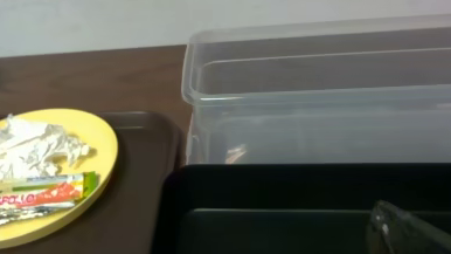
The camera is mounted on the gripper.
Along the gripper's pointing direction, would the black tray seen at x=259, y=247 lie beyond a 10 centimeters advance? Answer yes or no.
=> Yes.
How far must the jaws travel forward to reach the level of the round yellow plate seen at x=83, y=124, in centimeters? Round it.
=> Around 29 centimeters.
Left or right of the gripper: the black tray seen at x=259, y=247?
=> Right.
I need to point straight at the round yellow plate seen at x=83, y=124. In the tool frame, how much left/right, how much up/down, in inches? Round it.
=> Left by 4 inches, down by 5 inches.
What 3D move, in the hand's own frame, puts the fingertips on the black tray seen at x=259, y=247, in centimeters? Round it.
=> Right by 6 centimeters, down by 14 centimeters, forward by 14 centimeters.
